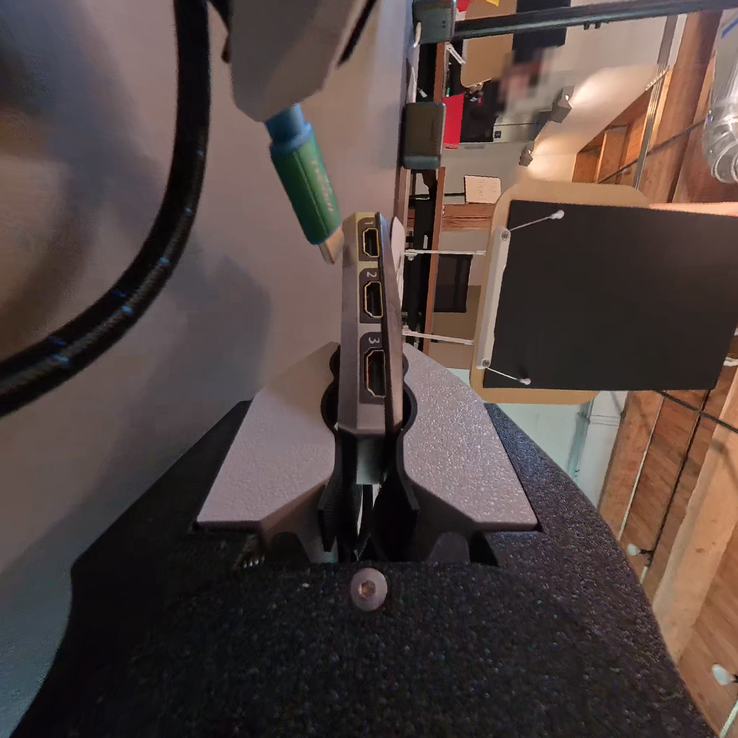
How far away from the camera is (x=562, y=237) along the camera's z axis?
0.468m

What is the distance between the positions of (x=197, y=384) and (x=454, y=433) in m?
0.084

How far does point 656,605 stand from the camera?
3088 mm

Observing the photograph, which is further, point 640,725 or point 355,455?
point 355,455

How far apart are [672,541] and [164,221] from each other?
495.9cm

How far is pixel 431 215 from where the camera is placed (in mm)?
1646

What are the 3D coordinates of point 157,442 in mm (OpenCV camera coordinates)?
(-61, 21, 95)

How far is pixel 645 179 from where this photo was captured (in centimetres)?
380.3

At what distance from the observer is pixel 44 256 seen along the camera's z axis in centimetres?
6.4

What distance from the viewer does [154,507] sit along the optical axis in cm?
6.6

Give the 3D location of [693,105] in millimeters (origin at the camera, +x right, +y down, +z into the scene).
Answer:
(3568, -2891, 3454)

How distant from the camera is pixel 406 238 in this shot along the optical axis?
224.0cm

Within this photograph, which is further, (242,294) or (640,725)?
(242,294)

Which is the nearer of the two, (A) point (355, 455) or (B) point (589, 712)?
(B) point (589, 712)

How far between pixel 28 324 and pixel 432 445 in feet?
0.287

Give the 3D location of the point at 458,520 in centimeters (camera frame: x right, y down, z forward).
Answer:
(1.8, 3.1, 6.4)

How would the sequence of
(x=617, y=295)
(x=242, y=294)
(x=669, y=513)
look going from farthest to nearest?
(x=669, y=513)
(x=617, y=295)
(x=242, y=294)

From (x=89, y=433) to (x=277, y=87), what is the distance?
85mm

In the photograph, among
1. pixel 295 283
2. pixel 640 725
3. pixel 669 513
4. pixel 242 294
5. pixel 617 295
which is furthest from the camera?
pixel 669 513

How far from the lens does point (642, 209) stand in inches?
18.33

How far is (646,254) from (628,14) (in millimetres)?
1256

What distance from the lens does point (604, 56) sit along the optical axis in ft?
11.585

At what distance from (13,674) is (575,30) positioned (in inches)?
221.90
